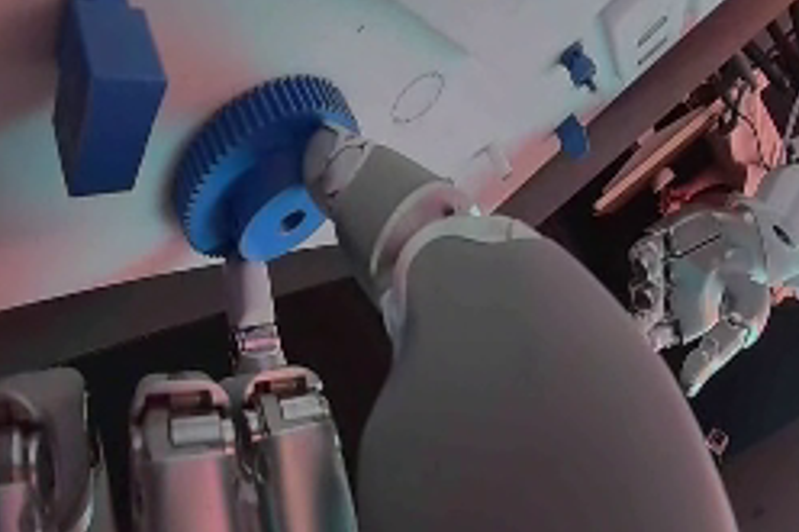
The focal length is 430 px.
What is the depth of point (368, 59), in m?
0.12
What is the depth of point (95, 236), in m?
0.11
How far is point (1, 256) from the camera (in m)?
0.09
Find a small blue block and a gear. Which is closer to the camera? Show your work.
Small blue block: at (111, 82), depth ≈ 5.1 cm
Gear: at (240, 188), depth ≈ 11.7 cm
Depths: 5.1 < 11.7
Closer to the camera: small blue block
